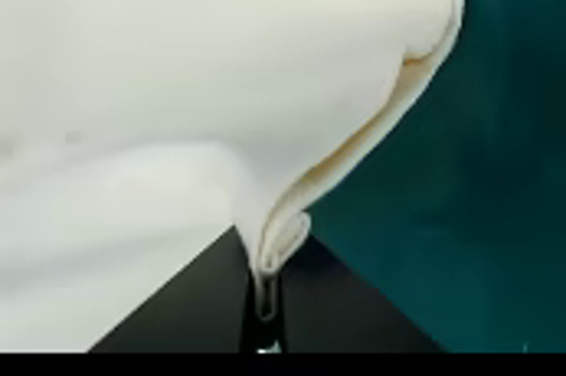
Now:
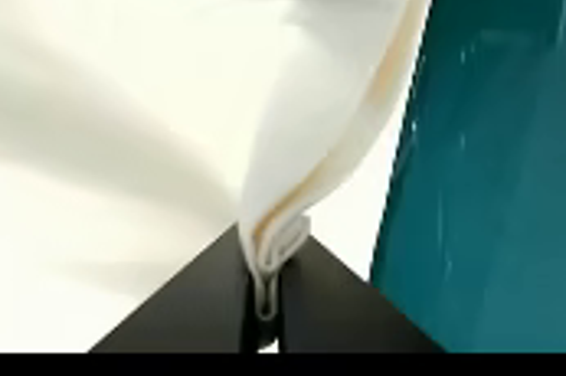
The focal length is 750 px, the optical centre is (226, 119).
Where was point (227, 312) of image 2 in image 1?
on the gripper
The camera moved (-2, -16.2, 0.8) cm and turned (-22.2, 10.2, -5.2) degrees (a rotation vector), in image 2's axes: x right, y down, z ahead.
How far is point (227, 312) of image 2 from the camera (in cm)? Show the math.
In image 1: it moves with the camera, so can't triangulate
Depth by eye ≈ 11.7 cm
